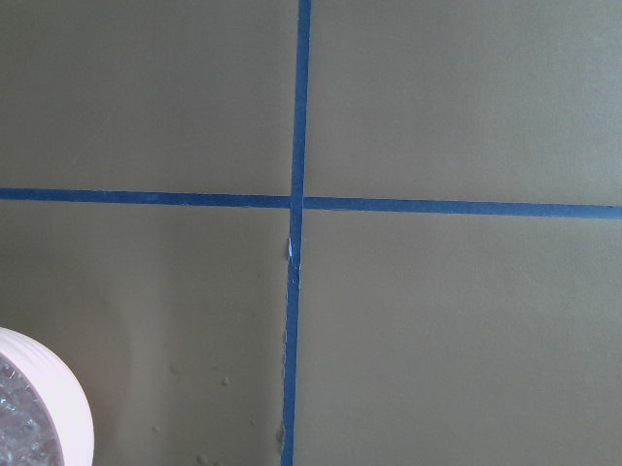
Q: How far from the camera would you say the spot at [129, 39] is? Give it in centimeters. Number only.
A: 37.7
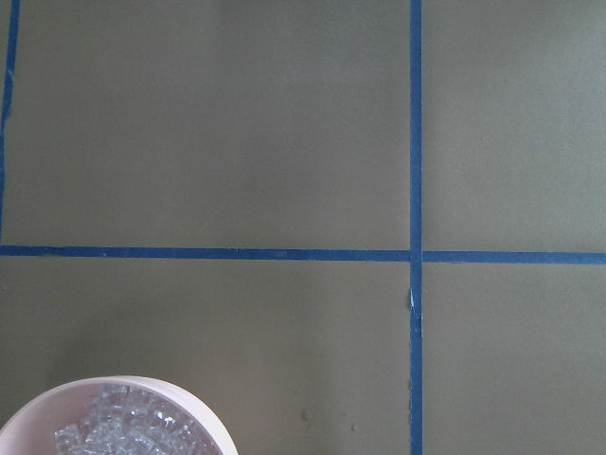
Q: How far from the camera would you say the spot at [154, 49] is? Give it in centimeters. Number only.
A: 42.9
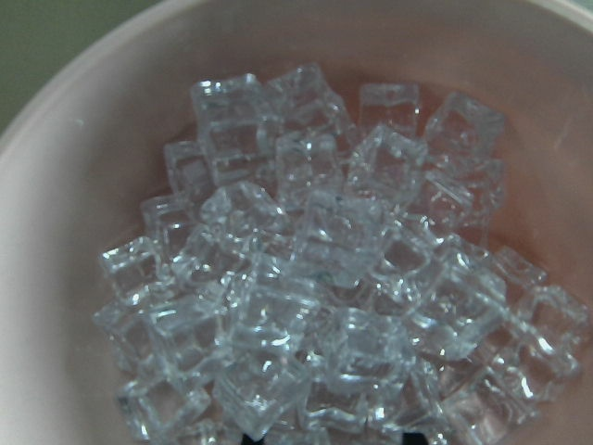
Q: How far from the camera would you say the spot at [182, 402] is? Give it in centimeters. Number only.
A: 13.8
